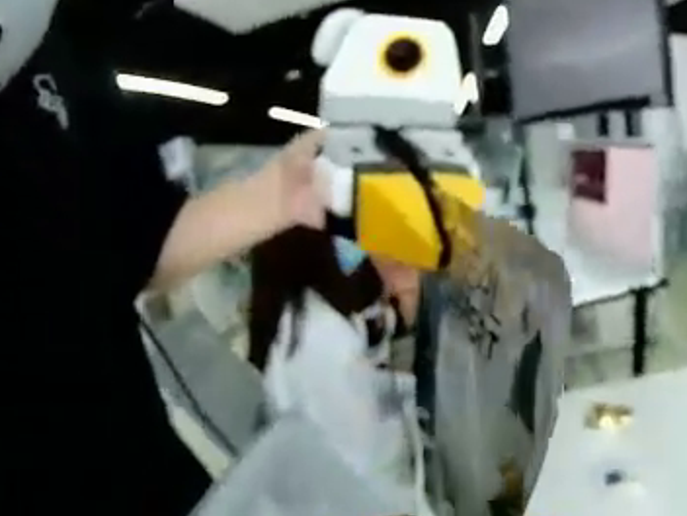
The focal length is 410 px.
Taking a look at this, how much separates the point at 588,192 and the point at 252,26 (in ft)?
9.498

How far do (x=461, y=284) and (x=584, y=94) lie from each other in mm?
666

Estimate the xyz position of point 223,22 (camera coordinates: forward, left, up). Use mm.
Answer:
(2594, 1000, 1693)

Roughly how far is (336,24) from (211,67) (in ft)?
15.546

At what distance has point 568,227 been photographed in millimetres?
880

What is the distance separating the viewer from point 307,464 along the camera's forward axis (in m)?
0.359

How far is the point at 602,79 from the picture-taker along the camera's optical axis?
0.530 m

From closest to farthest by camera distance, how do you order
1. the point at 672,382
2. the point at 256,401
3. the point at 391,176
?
the point at 391,176, the point at 672,382, the point at 256,401

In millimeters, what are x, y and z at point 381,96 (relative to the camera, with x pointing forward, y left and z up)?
(215, -15, 88)

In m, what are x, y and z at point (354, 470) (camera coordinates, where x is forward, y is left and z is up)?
(0.390, -0.001, -0.214)

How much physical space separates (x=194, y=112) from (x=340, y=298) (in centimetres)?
510.6

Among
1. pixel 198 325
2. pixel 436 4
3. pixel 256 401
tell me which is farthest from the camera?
pixel 436 4

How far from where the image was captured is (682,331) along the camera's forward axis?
1.863m

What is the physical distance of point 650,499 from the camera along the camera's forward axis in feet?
0.966

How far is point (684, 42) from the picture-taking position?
3055 mm

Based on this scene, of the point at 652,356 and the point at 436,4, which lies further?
the point at 436,4

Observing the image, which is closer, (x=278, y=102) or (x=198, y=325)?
(x=198, y=325)

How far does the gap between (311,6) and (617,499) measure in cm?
327.0

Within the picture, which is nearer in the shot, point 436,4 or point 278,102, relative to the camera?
point 436,4

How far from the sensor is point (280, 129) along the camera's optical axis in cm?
526.1

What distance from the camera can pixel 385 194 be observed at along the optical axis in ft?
0.485

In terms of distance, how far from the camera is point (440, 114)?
22.2 centimetres

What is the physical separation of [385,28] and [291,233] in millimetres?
596
